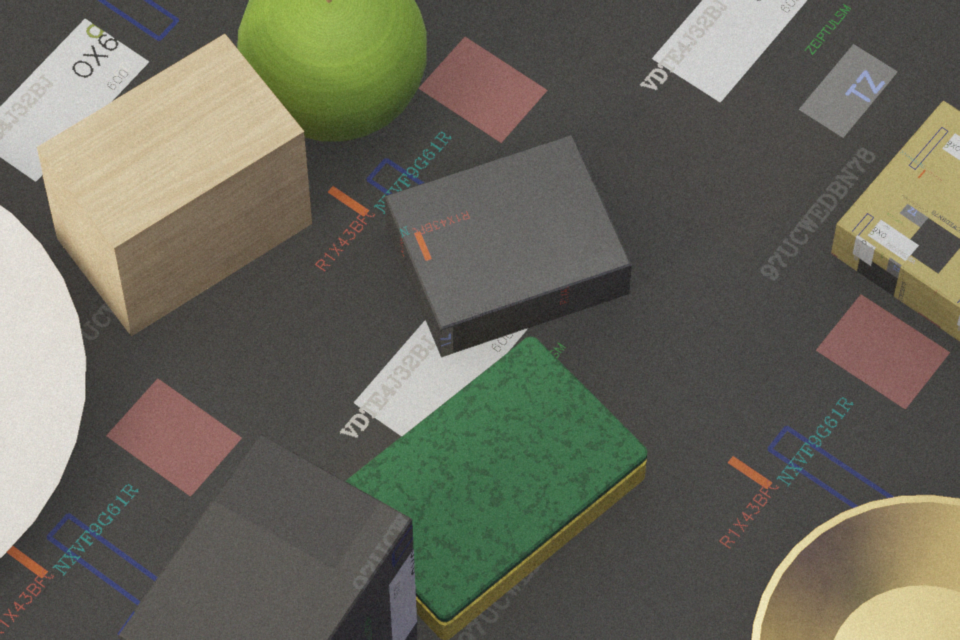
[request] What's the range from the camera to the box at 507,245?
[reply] 1.47 m
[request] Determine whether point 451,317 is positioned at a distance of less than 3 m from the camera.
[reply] yep
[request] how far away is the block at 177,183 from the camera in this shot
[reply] 1.42 m
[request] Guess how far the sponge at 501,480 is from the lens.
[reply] 1.42 m
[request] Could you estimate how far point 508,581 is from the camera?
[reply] 1.41 m
